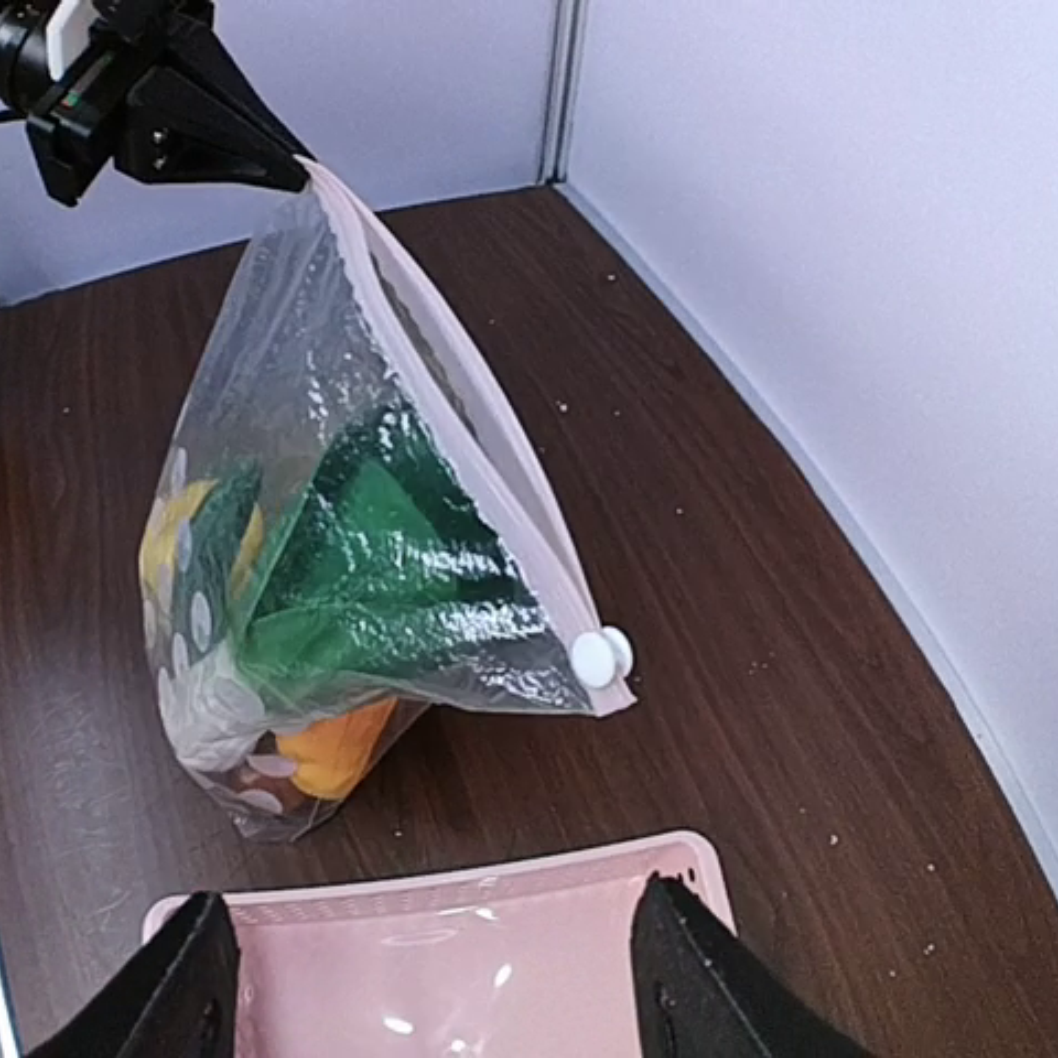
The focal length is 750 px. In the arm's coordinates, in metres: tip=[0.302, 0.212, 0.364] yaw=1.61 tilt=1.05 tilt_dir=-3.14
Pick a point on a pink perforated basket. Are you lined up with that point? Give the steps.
Pink perforated basket: at (501, 959)
Spot straight below the gripper: (407, 983)
Error right in the image ≈ 0.055 m
Error up in the image ≈ 0.013 m
Image right, in the arm's axes = (cos(yaw), sin(yaw)) = (cos(1.61), sin(1.61)) = (-0.039, 0.999)
Image up, in the arm's axes = (-sin(yaw), cos(yaw)) = (-0.999, -0.039)
Move = error right × image right + error up × image up = 0.055 × (-0.039, 0.999) + 0.013 × (-0.999, -0.039) = (-0.015, 0.054) m
New position = tip + move = (0.302, 0.212) + (-0.015, 0.054) = (0.287, 0.266) m
Length of the move = √((-0.015)² + 0.054²) = 0.056 m
Lined up (within 0.02 m)? 0.056 ≥ 0.02, so no
